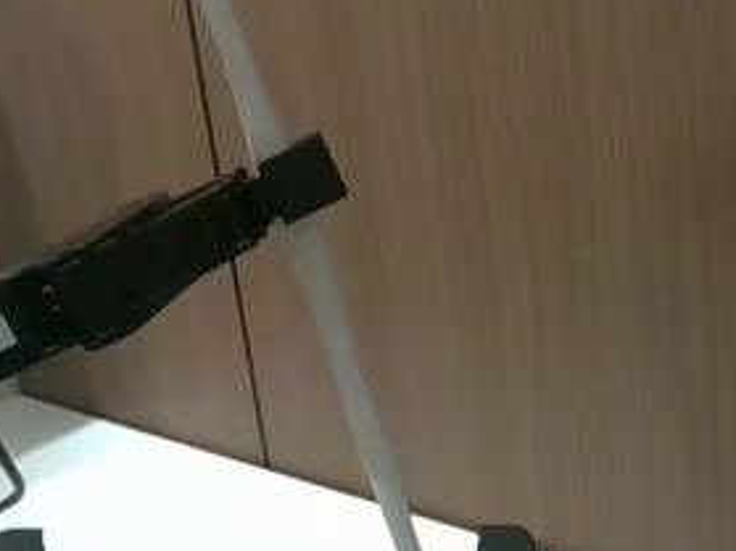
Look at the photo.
Estimate how far pixel 183,32 lies from pixel 149,77 in the physical scene.
[A] 5.4 centimeters
[B] 2.6 centimeters
Answer: A
Give me the depth of pixel 183,32.
[A] 33.2 centimeters
[B] 69.2 centimeters
[C] 144.1 centimeters
Answer: B
Which is closer: pixel 647,114, pixel 360,262?
[A] pixel 647,114
[B] pixel 360,262
Answer: A
